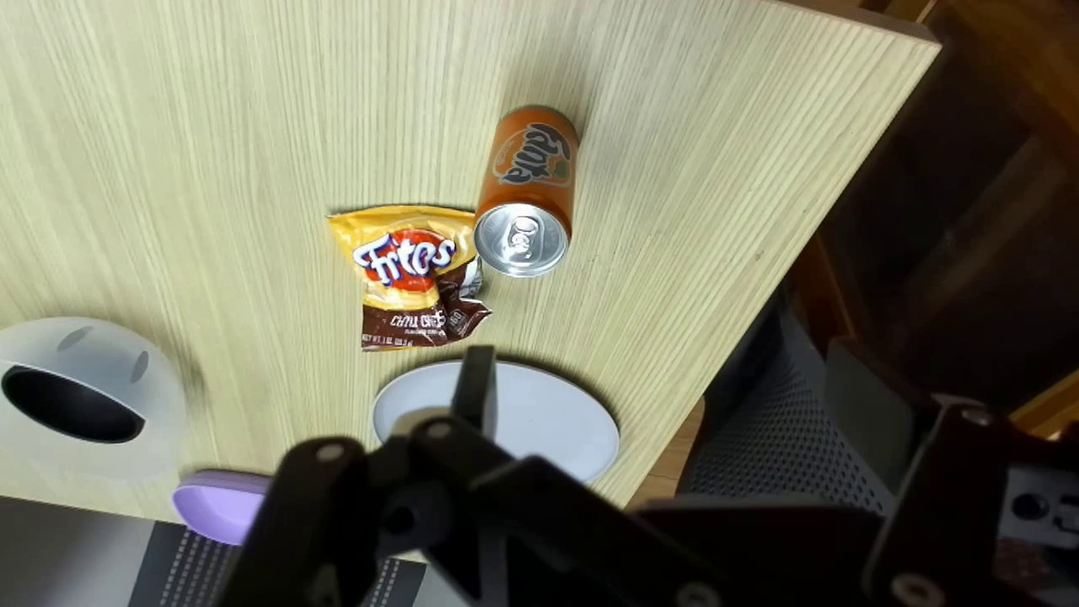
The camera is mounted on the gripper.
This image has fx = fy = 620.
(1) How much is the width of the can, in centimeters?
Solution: 5.2 cm
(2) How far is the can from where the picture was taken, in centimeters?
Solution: 34.5 cm
